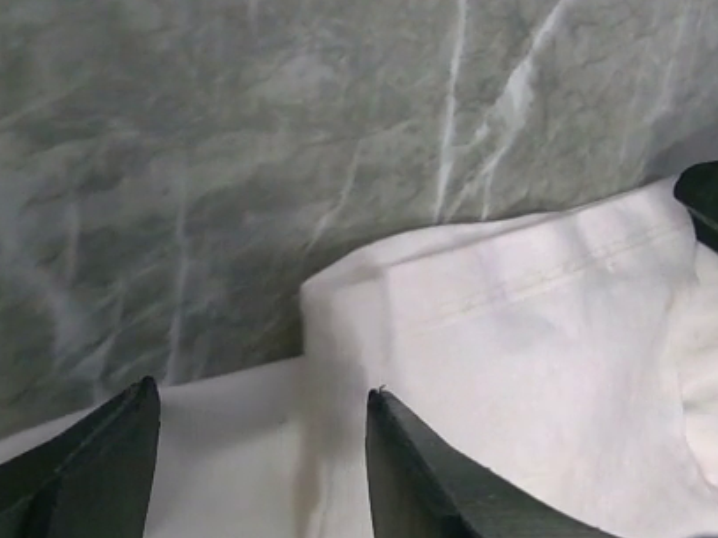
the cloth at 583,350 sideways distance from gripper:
Right: 0.097m
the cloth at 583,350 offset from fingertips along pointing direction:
0.050m
